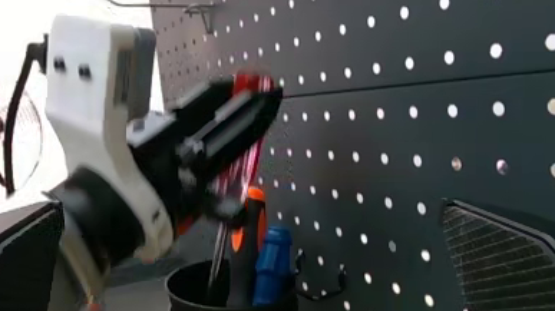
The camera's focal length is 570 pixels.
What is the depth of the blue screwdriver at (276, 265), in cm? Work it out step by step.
Real size ≈ 2.2 cm
Opposite edges: (256, 264), (291, 267)
Size in the image = √((291 - 256)² + (267 - 264)²) = 35 px
Depth = focal length · real size / size in the image = 570 · 2.2 / 35 = 35.8 cm
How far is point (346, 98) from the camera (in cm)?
31.1
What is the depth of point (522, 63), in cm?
20.7
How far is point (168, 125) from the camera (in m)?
0.26
